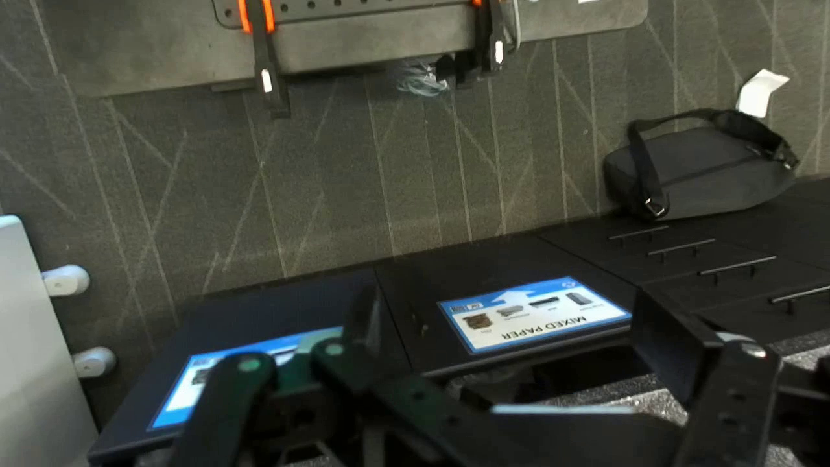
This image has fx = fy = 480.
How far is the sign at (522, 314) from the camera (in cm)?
86.8
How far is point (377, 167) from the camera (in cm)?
128.0
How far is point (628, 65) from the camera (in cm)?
134.5
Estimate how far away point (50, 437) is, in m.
1.099
